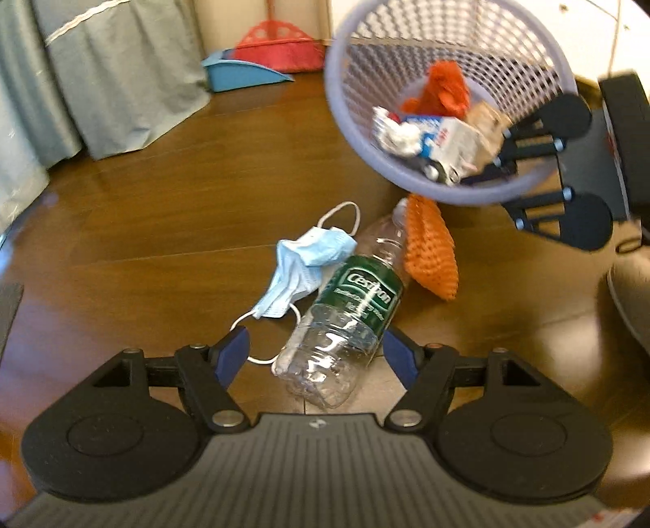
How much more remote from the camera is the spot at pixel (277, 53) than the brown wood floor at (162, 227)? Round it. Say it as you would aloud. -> Thirty-two centimetres
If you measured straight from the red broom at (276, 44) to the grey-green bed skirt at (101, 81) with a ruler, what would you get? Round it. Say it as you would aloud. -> Forty-eight centimetres
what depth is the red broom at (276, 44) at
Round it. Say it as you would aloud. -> Sixty-nine centimetres
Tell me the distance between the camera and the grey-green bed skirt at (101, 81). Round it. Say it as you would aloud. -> Forty-five centimetres
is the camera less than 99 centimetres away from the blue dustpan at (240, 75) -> Yes
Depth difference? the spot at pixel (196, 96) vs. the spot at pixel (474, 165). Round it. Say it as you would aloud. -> Forty centimetres
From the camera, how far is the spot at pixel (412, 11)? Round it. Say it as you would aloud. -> Twenty-three centimetres
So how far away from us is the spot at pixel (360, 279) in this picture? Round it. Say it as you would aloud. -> Twenty-three centimetres
